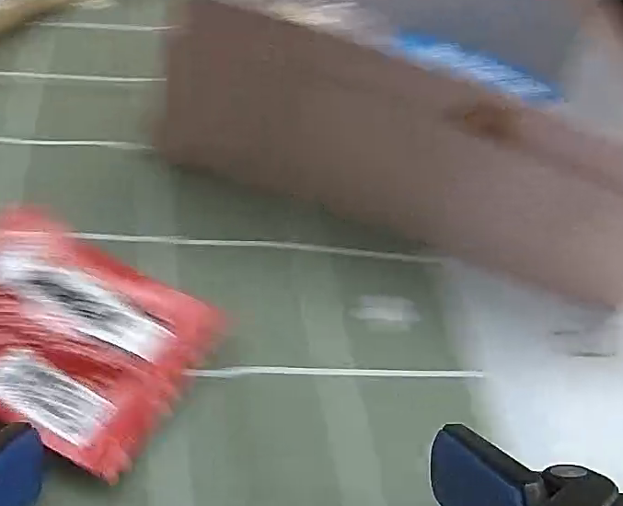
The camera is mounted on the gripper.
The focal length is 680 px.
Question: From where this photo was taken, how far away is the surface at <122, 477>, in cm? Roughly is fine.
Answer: 15 centimetres.

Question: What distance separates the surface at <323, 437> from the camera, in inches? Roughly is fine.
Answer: 7 inches.

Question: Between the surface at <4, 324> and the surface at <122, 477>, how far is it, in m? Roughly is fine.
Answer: 0.05 metres.

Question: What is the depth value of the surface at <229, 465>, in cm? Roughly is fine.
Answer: 17 centimetres.

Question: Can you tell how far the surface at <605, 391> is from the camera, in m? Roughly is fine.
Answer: 0.22 metres.

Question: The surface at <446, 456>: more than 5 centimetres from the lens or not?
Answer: Yes.

